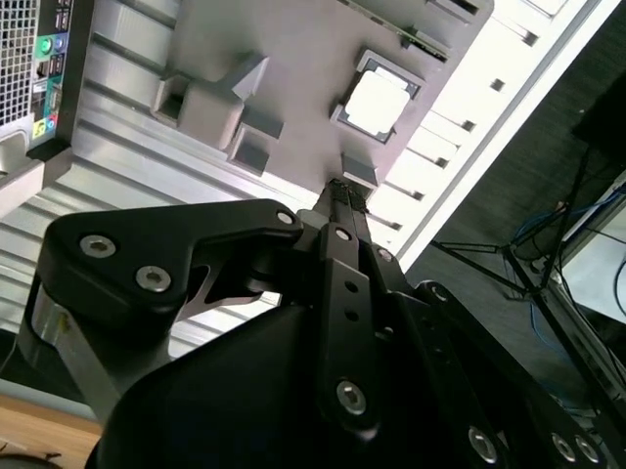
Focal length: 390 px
Tell me how far it is between pixel 564,384 and the cpu located at 377,104. (in inches) Reply in plain English. About 78.5 inches apart.
Need depth of the cpu located at 377,104 from the camera. (in inches) Reply in plain English. Estimated at 12.5 inches.
distance from camera to pixel 530,102, in inches? Reply in plain English. 13.1 inches, roughly.
what is distance of pixel 319,25 to the camera
(in inches) Reply in plain English. Looks like 12.0 inches.
What distance separates pixel 249,276 from the camera, in inches? Reply in plain English. That's 4.3 inches.
